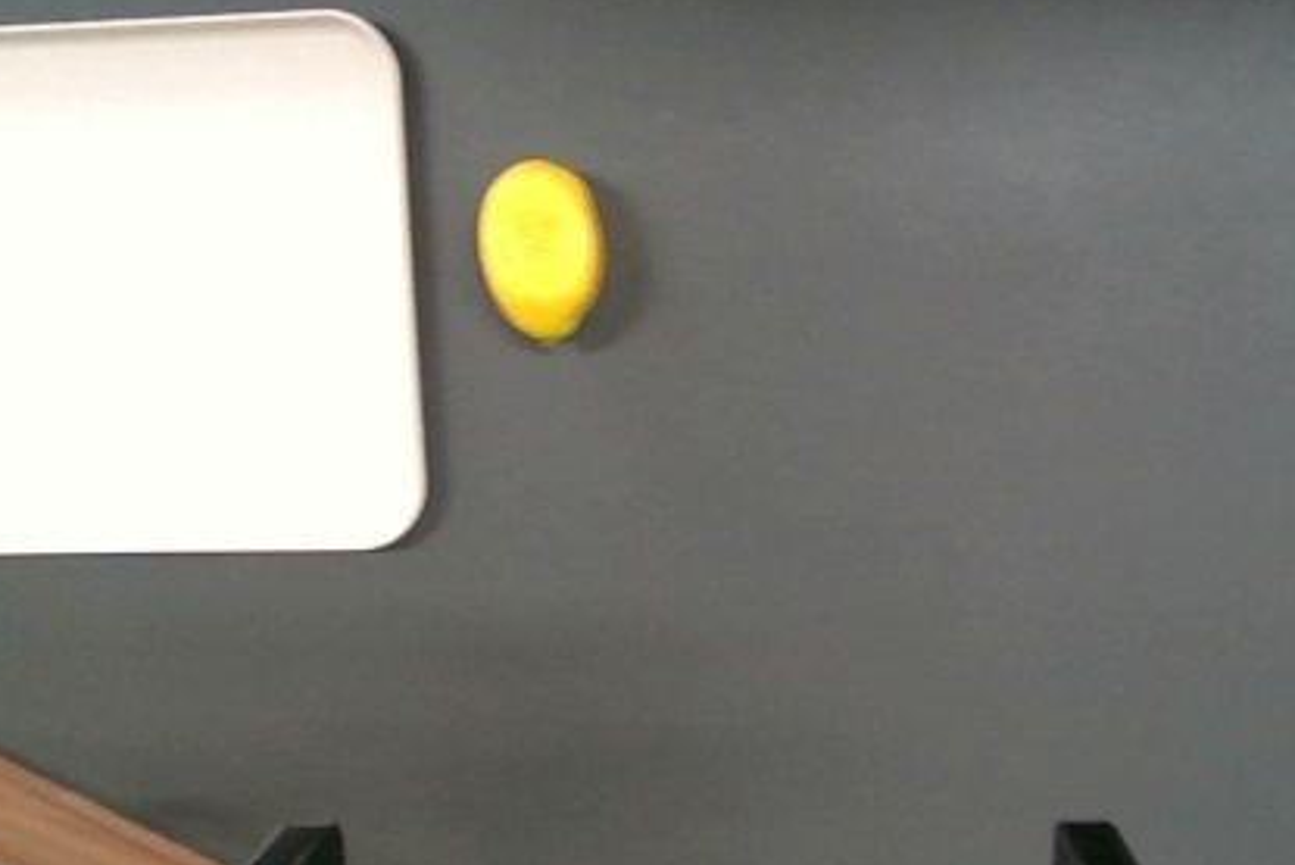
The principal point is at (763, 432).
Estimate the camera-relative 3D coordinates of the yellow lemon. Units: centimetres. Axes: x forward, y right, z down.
(56.4, -10.6, -10.2)
